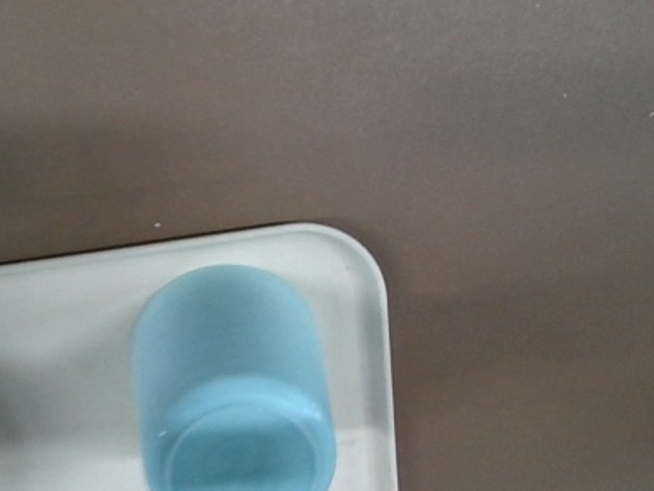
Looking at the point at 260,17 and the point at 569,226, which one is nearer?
the point at 260,17

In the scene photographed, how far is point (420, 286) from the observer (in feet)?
0.910

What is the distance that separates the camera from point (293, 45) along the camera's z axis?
0.794 ft

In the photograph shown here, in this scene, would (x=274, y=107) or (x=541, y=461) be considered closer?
(x=274, y=107)

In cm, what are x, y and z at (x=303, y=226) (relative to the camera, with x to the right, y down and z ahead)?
(-1.0, -0.7, 25.5)

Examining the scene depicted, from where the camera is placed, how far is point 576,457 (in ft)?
1.041

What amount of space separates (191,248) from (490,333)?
0.437 feet

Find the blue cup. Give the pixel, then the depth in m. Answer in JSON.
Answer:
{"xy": [233, 403], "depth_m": 0.179}

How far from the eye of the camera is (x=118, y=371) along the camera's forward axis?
0.256 meters

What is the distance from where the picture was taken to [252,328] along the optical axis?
0.693ft

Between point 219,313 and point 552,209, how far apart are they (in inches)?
5.80

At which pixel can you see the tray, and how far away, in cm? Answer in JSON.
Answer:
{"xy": [46, 345], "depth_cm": 24.7}

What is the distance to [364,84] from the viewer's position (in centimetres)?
25.1

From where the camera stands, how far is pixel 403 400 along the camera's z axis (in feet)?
0.949

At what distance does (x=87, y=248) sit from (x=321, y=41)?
117 millimetres

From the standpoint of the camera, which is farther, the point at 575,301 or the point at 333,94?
the point at 575,301

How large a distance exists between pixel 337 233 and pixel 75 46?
117 mm

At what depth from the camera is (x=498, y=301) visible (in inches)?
11.31

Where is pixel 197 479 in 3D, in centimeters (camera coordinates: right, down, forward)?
(-3.6, 6.6, 18.0)
